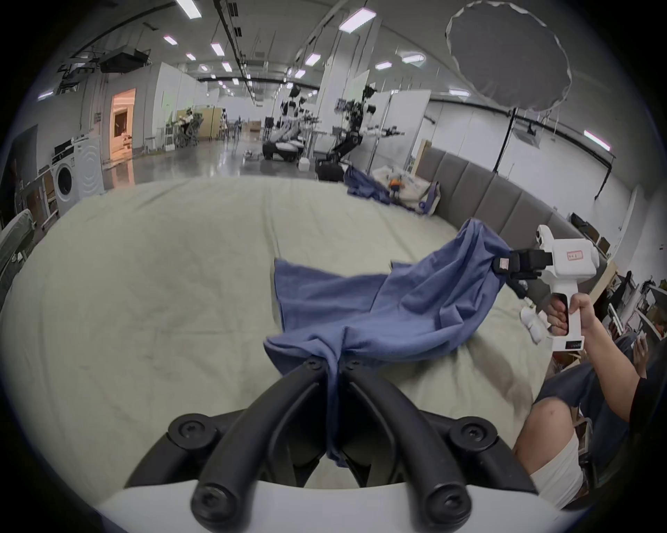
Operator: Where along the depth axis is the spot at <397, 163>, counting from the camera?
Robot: Maybe 258.8 centimeters.
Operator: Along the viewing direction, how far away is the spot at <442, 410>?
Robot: About 20.5 centimeters.
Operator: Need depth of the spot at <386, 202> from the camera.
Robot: I'd say 86.9 centimeters.
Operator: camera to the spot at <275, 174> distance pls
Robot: Somewhere near 275.2 centimeters.
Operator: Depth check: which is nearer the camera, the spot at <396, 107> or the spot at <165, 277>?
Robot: It looks like the spot at <165, 277> is nearer.
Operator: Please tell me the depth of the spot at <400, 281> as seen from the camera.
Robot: Looks like 34.4 centimeters.
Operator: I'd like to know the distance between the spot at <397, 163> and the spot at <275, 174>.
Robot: About 187.1 centimeters.
